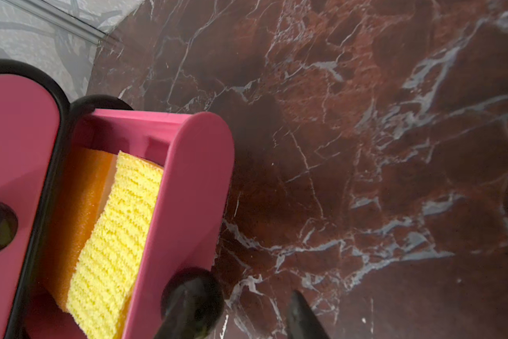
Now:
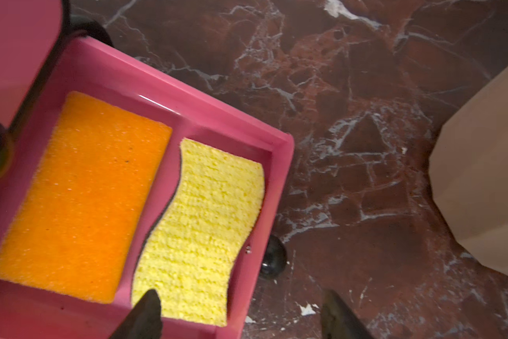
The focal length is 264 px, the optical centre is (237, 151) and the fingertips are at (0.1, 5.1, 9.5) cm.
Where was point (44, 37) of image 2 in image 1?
[46, 127]
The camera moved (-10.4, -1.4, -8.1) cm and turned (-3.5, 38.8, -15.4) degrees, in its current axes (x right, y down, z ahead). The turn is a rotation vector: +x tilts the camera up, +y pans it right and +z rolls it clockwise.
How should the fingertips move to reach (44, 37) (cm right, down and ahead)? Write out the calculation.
In image 1: (46, 127)
Lens distortion: small
Without the rotation = (46, 127) rotated by (3.5, -38.8, 15.4) degrees = (-668, -165)
Parallax in x = -668 − 44 = -712 px
Pixels from centre = -668 − 237 = -905 px
Depth = (focal length × move right − pixels from centre × move ahead) ÷ parallax = (264 × (-10.4) − (-905) × (-8.1)) ÷ (-712) = (-2745.6 − 7330.5) ÷ (-712) = -10076.1 ÷ (-712) = 14.2 cm
Right of the camera ≈ -10.4 cm
Down from the camera ≈ -5.7 cm
Offset = (right, down, depth) − fingertips = (-10.4, -5.7, 14.2) − (0.1, 5.1, 9.5) = (-10.5, -10.8, 4.7) cm
Between the fingers? no
